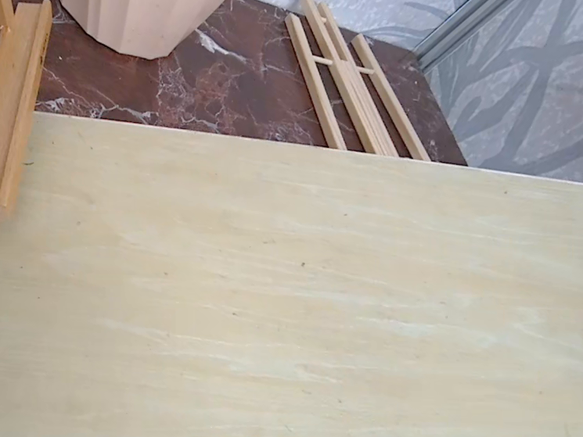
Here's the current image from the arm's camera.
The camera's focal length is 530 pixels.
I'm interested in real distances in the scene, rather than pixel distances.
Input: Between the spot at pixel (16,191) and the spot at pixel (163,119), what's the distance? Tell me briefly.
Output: Just about 22.1 cm.
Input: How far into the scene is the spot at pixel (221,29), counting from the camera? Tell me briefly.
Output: 64.6 cm.
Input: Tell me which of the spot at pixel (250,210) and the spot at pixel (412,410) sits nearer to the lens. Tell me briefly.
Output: Should be the spot at pixel (412,410).
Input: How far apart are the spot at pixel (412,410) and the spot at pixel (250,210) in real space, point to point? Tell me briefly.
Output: Close to 15.0 cm.
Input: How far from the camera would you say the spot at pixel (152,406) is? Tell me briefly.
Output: I'd say 27.0 cm.
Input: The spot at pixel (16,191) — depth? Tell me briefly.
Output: Depth: 30.4 cm.
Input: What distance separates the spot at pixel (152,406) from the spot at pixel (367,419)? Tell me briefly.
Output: I'd say 11.7 cm.
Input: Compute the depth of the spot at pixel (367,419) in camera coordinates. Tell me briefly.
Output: 31.0 cm, roughly.
